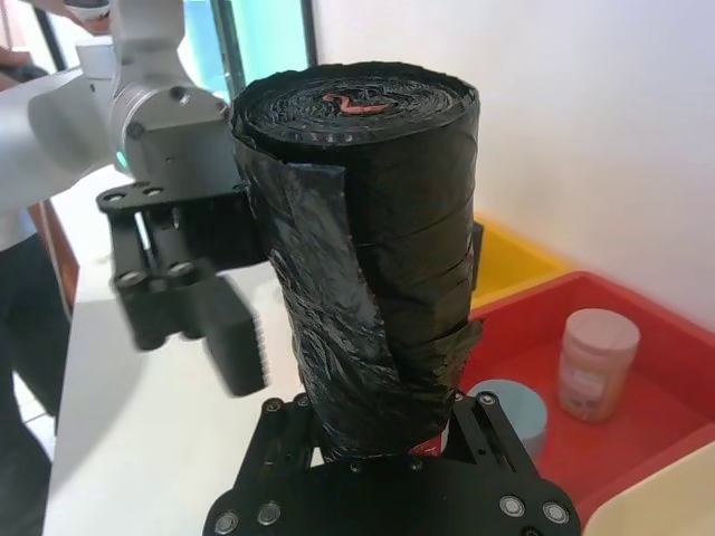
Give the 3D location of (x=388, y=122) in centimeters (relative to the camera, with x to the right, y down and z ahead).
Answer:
(0.5, -2.5, 7.4)

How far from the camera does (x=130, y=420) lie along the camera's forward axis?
15.81 inches

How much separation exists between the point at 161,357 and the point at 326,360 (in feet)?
1.392

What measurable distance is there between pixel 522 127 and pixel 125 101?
0.389 meters

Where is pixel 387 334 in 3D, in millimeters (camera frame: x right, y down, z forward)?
(6, 14, 93)

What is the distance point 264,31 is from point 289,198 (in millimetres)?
1327

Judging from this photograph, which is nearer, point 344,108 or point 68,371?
point 344,108

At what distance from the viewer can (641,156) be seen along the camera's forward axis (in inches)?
14.15

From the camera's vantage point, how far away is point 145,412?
407mm

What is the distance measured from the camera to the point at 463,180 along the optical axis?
0.264 feet

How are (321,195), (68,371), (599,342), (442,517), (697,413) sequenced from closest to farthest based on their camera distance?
(321,195) → (442,517) → (599,342) → (697,413) → (68,371)

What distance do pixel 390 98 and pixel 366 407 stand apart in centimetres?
7.1

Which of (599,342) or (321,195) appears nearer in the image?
(321,195)

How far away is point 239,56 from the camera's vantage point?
153.7 cm

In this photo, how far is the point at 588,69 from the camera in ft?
1.238

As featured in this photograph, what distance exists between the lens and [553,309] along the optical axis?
0.412 meters

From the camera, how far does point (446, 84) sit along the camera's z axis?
0.286 feet

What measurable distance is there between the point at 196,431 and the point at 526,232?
1.302 feet

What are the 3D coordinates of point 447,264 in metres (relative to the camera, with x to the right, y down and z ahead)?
(0.018, -0.001, 0.088)

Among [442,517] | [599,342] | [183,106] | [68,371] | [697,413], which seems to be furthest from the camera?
[68,371]

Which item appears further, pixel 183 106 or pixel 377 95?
pixel 183 106

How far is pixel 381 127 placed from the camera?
7.2 centimetres
